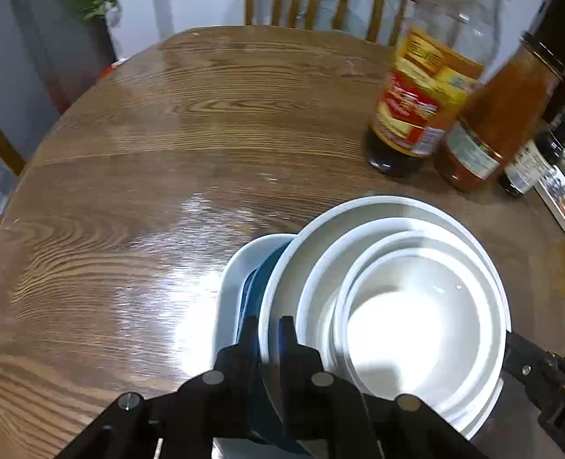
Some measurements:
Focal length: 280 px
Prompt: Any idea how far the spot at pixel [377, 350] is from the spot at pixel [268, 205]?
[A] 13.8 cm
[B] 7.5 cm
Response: A

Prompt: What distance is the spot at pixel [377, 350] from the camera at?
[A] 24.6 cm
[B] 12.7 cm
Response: B

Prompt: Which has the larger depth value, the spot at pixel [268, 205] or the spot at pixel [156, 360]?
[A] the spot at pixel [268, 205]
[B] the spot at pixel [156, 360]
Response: A

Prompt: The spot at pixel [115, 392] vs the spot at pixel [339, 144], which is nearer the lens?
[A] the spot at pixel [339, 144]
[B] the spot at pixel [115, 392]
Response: B

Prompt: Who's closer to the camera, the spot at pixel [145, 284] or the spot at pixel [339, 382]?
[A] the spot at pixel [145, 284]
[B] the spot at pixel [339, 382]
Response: B

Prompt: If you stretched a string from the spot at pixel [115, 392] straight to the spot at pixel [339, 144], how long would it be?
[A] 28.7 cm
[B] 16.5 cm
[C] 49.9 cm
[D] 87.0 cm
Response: A

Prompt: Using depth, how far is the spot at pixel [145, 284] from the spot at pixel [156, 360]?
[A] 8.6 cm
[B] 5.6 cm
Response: B

